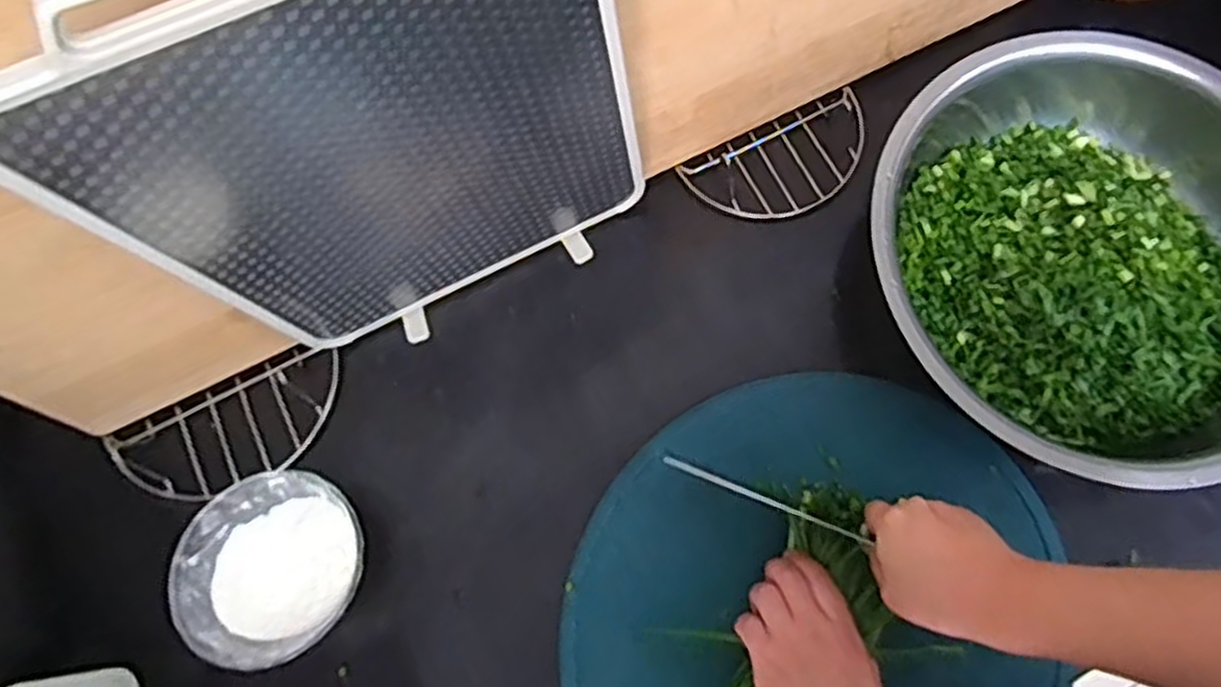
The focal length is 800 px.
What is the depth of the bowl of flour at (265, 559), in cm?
55.7
